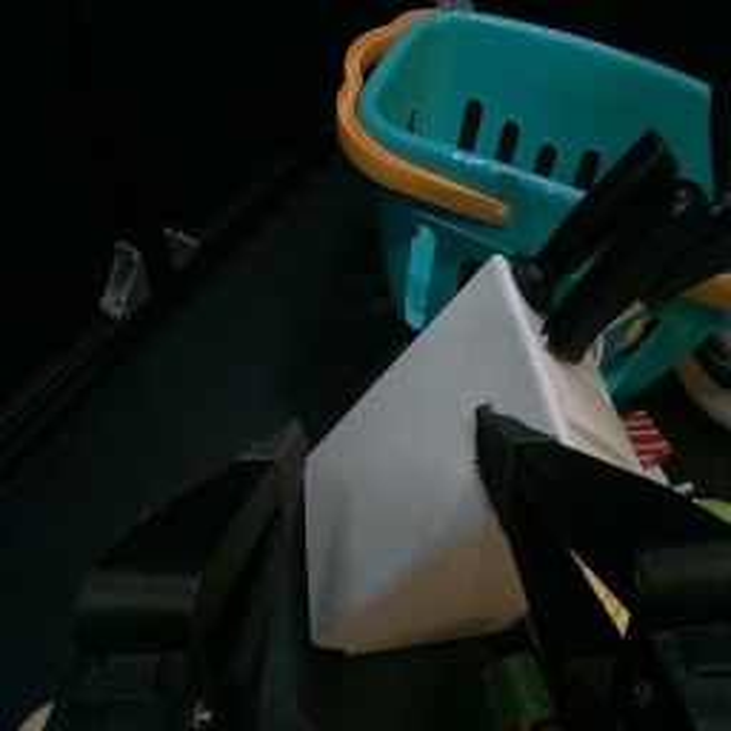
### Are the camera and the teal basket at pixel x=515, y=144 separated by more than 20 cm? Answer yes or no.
yes

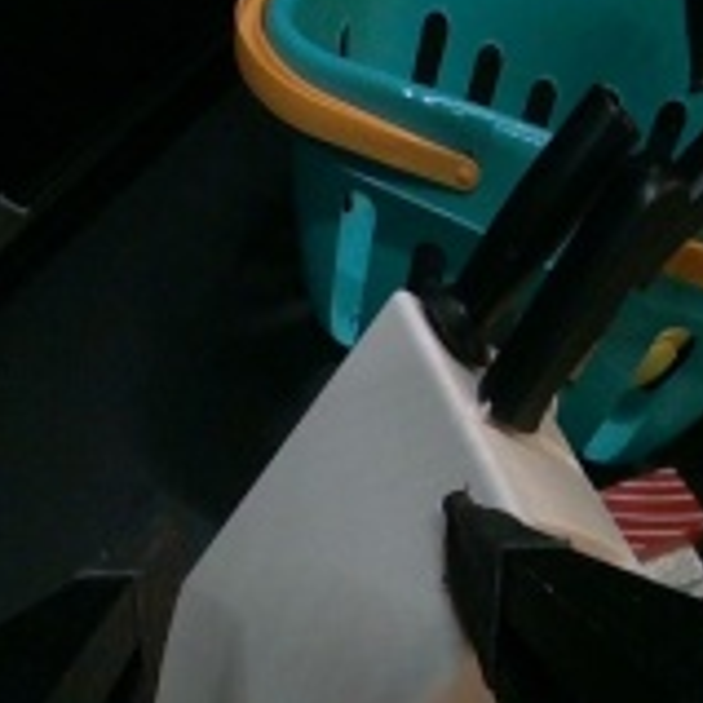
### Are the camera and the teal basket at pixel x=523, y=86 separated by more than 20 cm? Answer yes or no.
yes

